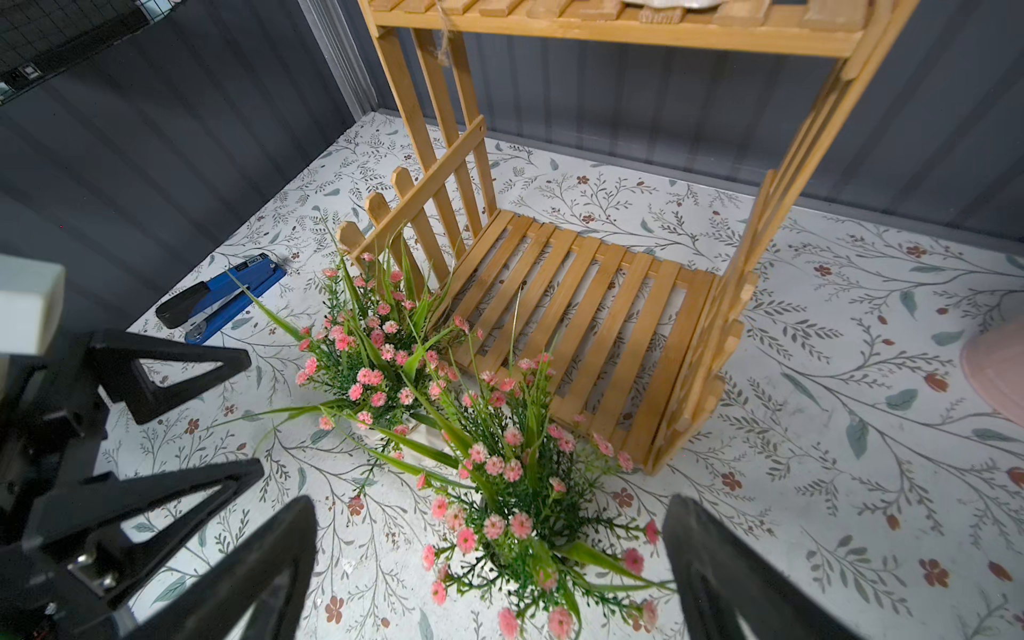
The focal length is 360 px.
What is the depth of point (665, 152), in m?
0.538
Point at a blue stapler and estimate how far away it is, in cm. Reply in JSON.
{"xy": [257, 272], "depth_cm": 51.2}
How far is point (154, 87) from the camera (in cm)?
50.2
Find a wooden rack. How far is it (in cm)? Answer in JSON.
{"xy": [844, 30], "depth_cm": 14.3}
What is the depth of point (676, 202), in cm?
49.3
